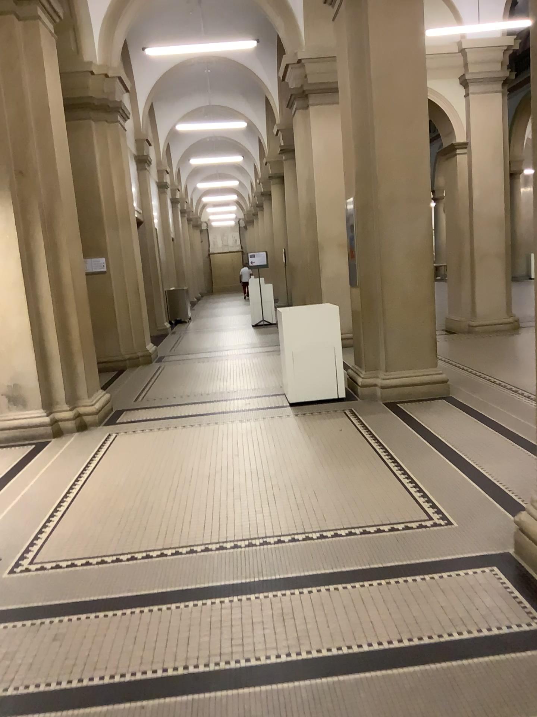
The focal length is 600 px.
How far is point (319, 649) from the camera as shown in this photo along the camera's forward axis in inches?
90.1

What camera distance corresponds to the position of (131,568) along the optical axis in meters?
3.06

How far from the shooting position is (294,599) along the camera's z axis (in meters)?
2.65

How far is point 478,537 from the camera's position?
3.07 meters

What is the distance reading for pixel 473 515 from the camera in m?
3.31

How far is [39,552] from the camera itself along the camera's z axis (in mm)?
3336

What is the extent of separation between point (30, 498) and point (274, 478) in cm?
169

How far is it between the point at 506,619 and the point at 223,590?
122 cm

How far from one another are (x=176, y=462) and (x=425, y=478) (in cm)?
191

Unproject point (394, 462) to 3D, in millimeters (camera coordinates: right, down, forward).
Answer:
(890, 753, 4246)

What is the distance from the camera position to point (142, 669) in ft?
7.45

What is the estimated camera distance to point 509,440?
4.43 meters

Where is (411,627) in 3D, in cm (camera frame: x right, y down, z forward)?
(56, 108, 238)

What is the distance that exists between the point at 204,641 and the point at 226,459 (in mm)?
2255

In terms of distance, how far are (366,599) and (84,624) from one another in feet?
4.07

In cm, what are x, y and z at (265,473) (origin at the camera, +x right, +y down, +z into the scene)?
(-3, 84, 426)

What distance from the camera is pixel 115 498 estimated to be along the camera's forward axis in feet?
13.1
